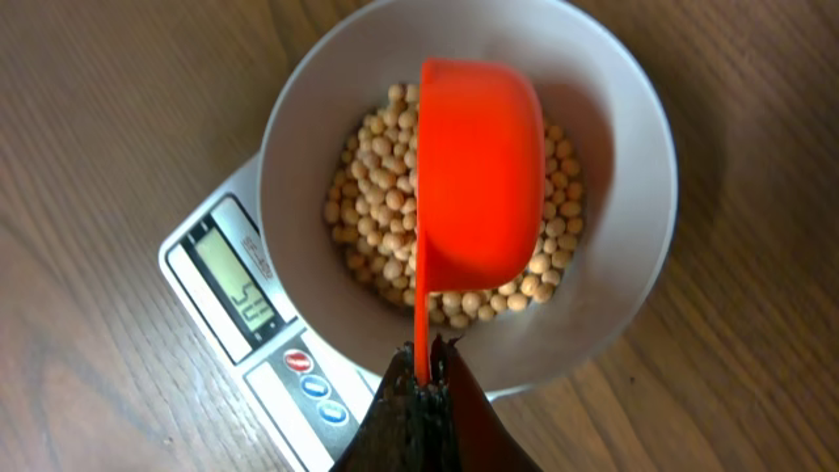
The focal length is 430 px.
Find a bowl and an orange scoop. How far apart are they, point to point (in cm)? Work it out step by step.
Bowl: pixel (534, 34), depth ~ 12.1 cm
Orange scoop: pixel (481, 138), depth ~ 10.1 cm
Offset in the image plane ~ 3.9 cm
Depth offset = 12.1 - 10.1 = 2.0 cm
Distance = sqrt(offset in the image plane**2 + depth offset**2) = sqrt(3.9**2 + 2.0**2) = 4.4 cm
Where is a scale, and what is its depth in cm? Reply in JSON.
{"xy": [307, 391], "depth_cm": 20.0}
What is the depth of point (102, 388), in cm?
24.1
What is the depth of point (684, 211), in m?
0.187
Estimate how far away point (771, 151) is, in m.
0.180
